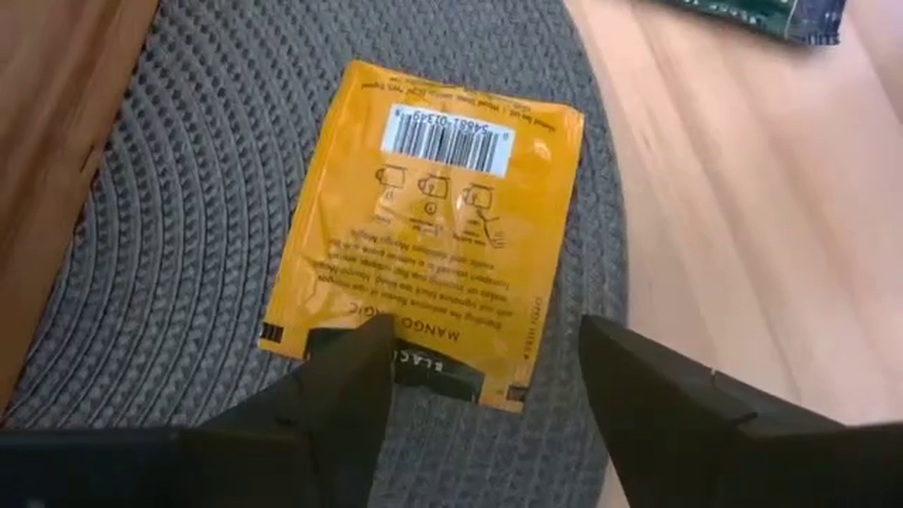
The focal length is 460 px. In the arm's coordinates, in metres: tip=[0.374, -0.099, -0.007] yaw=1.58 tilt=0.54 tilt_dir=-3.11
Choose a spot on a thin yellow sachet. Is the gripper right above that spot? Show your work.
Thin yellow sachet: pixel (425, 242)
Where the gripper would land: (491, 334)
Error right in the image ≈ -0.016 m
Error up in the image ≈ 0.021 m
Image right, in the arm's axes = (cos(yaw), sin(yaw)) = (cos(1.58), sin(1.58)) = (-0.009, 1.000)
Image up, in the arm's axes = (-sin(yaw), cos(yaw)) = (-1.000, -0.009)
Move = error right × image right + error up × image up = -0.016 × (-0.009, 1.000) + 0.021 × (-1.000, -0.009) = (-0.021, -0.016) m
Goal = tip + move = (0.374, -0.099) + (-0.021, -0.016) = (0.353, -0.115) m
Distance to move = √((-0.021)² + (-0.016)²) = 0.026 m
Lined up (within 0.02 m)? 0.026 ≥ 0.02, so no
